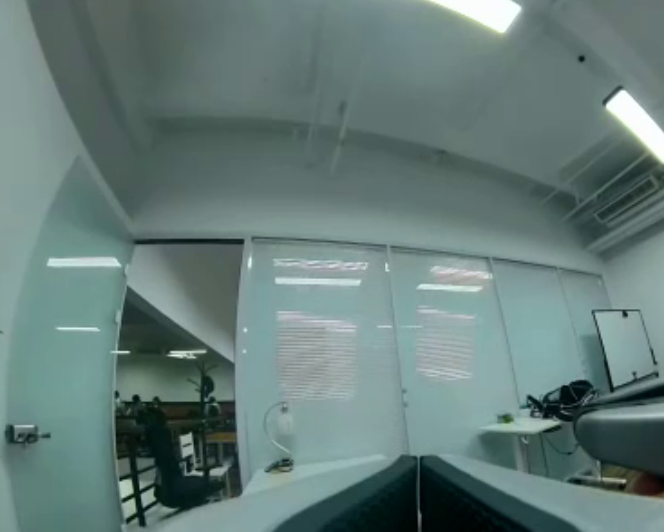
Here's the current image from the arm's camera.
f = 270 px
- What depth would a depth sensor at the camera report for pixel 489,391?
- About 1.72 m.
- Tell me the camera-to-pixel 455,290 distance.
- About 2.13 m.
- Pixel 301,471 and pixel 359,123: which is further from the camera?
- Pixel 359,123.
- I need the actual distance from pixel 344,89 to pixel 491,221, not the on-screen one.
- About 1.86 m.
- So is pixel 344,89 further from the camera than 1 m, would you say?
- Yes.
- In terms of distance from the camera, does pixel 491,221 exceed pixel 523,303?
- Yes.
